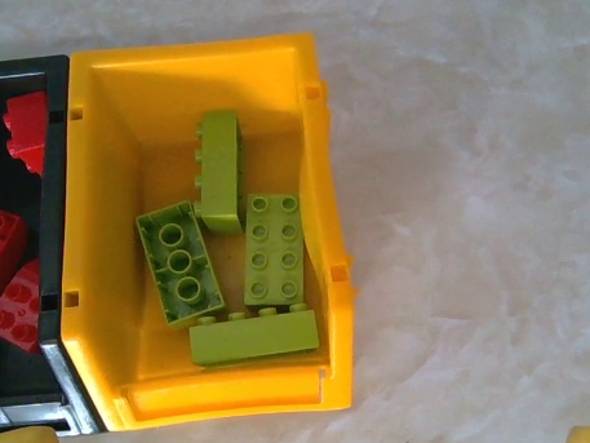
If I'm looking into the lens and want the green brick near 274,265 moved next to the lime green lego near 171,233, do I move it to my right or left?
right
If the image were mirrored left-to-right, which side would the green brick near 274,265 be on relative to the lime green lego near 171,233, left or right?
left
